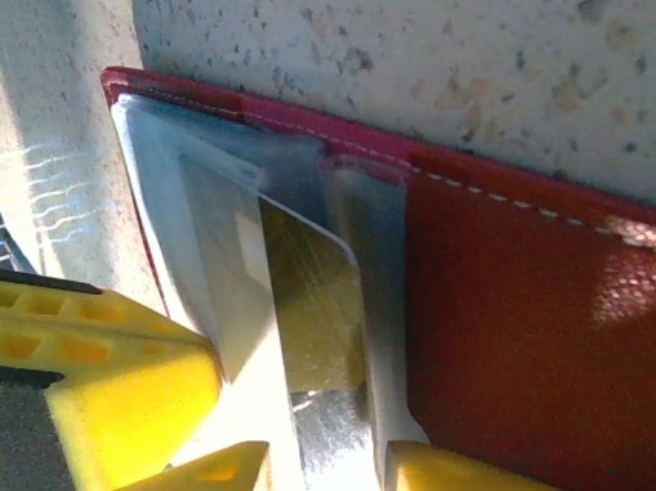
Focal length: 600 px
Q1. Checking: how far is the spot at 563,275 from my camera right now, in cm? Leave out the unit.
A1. 6

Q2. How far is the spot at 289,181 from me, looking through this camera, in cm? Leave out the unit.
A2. 9

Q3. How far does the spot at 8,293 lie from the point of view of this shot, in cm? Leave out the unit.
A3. 14

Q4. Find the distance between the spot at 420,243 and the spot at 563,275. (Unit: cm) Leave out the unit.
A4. 2

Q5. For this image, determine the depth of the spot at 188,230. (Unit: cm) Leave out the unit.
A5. 13

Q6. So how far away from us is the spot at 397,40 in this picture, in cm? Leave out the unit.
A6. 7

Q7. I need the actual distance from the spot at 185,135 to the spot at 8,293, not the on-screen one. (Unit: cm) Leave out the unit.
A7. 6

